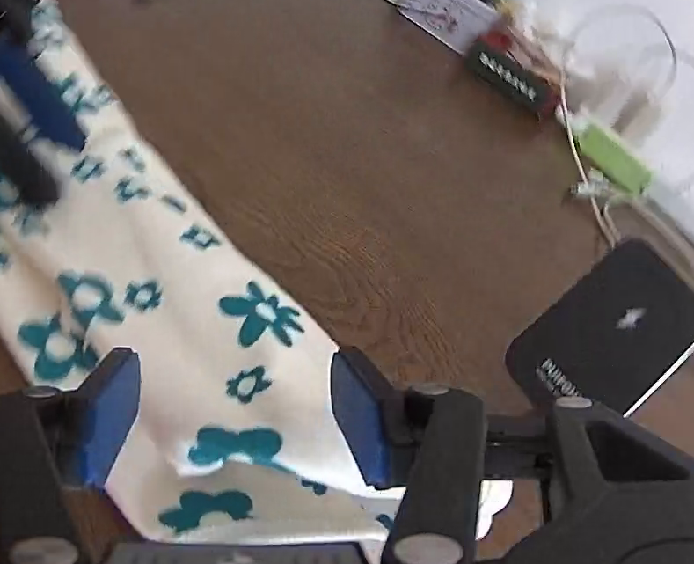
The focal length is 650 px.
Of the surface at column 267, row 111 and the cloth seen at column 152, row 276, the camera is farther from the surface at column 267, row 111.
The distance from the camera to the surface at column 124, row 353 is 123 millimetres.
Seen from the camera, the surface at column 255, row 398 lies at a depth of 190 millimetres.
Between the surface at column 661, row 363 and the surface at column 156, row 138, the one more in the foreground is the surface at column 661, row 363.
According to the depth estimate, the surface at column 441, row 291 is 343 millimetres from the camera.
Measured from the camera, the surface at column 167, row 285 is 213 millimetres away.
